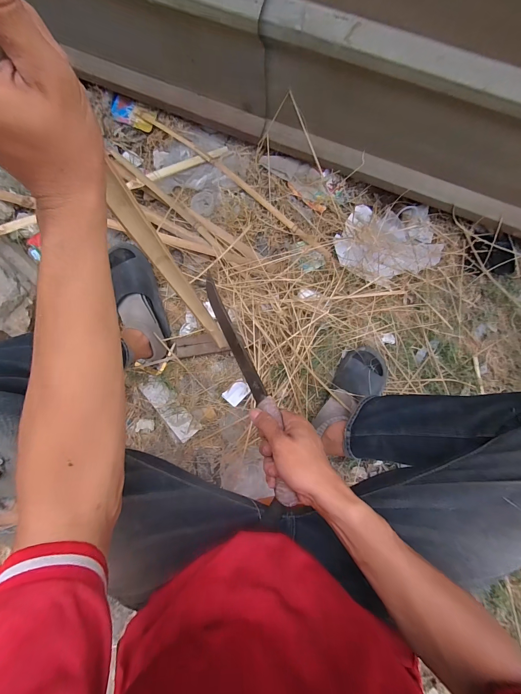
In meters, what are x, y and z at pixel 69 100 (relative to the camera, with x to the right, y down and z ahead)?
(-0.108, -0.140, 0.172)

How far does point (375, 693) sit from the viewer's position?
0.749 feet

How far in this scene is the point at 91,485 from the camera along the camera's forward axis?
0.258 meters

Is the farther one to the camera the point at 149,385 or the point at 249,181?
the point at 249,181

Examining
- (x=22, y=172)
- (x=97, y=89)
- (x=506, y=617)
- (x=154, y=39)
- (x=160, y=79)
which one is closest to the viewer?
(x=22, y=172)

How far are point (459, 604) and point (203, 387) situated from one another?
0.628 metres

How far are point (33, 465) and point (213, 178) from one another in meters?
0.850

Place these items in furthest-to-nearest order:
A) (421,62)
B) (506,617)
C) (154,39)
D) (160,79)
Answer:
(160,79) → (154,39) → (506,617) → (421,62)

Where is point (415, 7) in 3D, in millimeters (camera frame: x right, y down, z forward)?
(279, -612, 545)

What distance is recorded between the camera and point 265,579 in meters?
0.359

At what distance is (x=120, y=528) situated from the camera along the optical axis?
358 mm

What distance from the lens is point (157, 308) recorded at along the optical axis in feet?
2.633

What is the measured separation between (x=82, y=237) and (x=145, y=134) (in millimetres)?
941

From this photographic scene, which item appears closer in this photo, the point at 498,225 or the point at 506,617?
the point at 506,617

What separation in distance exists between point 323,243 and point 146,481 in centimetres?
72.7

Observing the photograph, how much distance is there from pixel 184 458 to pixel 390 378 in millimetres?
568

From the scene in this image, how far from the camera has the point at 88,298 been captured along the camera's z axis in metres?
0.227

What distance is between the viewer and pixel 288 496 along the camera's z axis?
364 millimetres

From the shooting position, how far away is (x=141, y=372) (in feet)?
2.604

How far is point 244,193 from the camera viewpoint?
877mm

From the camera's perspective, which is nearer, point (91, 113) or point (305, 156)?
point (91, 113)

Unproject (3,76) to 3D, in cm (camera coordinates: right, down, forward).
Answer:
(-13.1, -13.8, 15.5)

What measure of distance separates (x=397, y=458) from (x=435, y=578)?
25.9 centimetres
